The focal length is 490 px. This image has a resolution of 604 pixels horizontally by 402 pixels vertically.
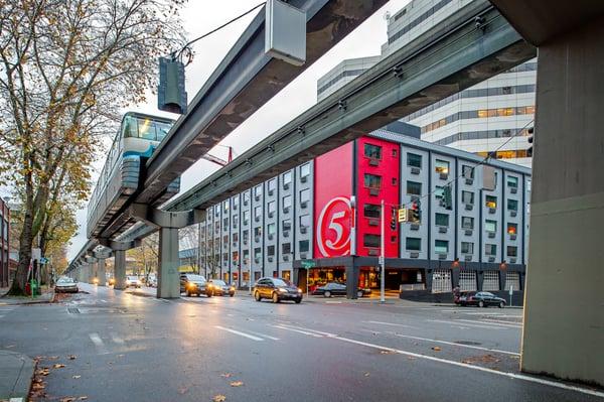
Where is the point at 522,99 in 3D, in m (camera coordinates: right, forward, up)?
(33.83, 75.31, 15.57)

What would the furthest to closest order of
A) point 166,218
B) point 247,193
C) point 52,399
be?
point 247,193
point 166,218
point 52,399

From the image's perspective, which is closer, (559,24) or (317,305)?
(559,24)

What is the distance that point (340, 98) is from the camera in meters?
17.1

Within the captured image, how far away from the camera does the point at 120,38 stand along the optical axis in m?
20.6

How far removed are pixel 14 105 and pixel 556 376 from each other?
62.8 feet

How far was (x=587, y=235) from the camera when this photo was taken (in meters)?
6.96

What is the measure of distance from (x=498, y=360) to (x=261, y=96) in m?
7.54

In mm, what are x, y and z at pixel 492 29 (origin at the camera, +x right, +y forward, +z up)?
(4351, 11219, 3903)

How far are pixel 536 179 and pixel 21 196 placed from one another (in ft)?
129

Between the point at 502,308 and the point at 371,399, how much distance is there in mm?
33846

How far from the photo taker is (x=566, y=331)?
7055 millimetres

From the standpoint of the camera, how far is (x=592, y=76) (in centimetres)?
718

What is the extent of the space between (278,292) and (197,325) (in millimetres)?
15686

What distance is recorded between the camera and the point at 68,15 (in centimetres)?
1510

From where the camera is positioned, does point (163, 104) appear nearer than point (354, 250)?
Yes

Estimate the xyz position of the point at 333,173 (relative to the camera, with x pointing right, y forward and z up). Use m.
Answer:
(3.18, 49.31, 2.72)

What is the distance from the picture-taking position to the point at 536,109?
7.92 meters

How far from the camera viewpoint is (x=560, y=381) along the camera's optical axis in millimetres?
6984

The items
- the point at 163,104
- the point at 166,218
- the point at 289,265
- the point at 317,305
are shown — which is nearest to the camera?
the point at 163,104

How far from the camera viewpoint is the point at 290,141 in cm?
2166

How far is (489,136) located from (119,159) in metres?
63.1

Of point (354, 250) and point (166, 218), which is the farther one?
point (354, 250)
